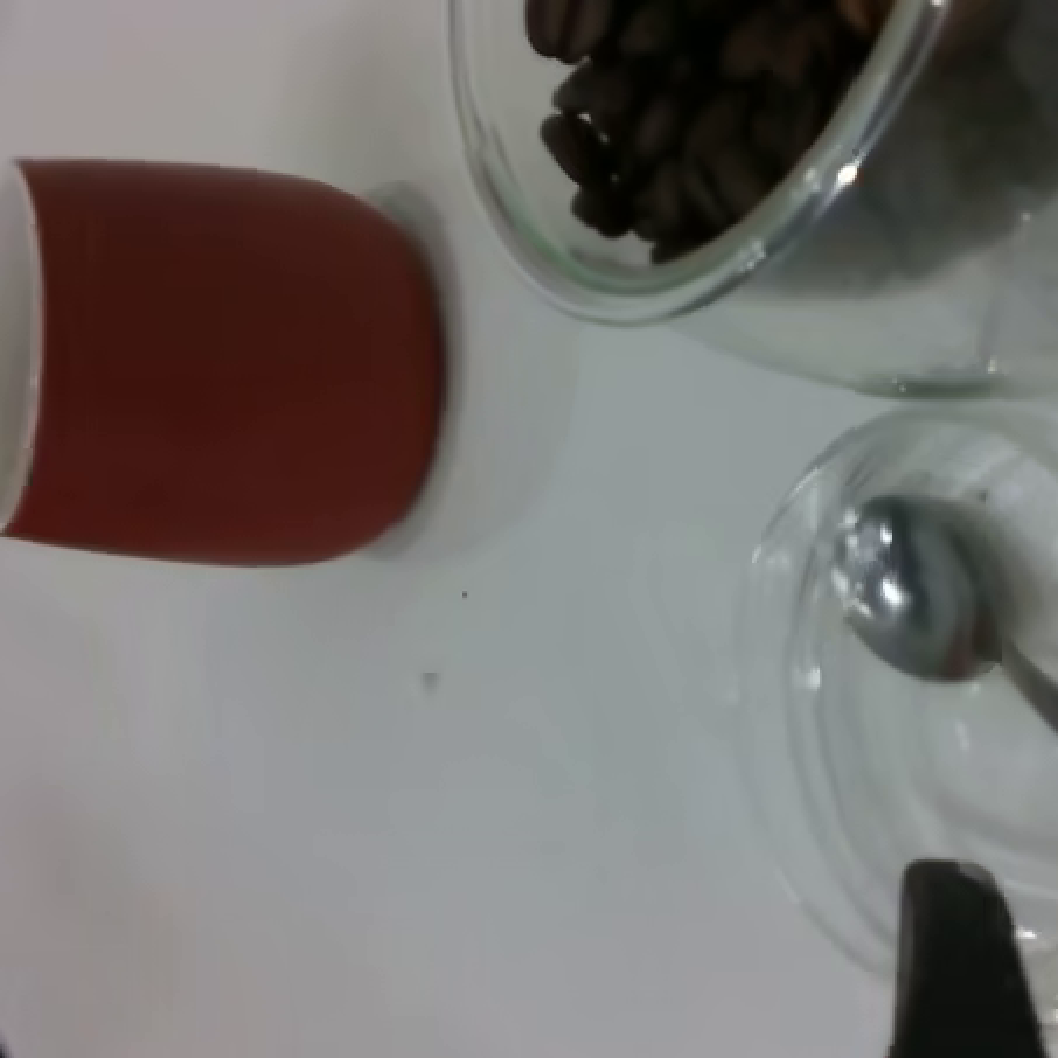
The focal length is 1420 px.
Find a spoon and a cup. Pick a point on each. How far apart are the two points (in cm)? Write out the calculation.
Spoon: pixel (921, 582), depth ≈ 21.0 cm
Cup: pixel (204, 349), depth ≈ 29.4 cm
Gap in the image plane ≈ 14.3 cm
Depth gap = 29.4 − 21.0 = 8.4 cm
Distance = √(gap in the image plane² + depth gap²) = √(14.3² + 8.4²) = 16.6 cm
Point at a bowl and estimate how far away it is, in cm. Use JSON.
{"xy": [1040, 209], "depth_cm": 19.1}
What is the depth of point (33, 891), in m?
0.66
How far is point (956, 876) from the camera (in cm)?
12.0
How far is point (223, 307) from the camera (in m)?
0.30
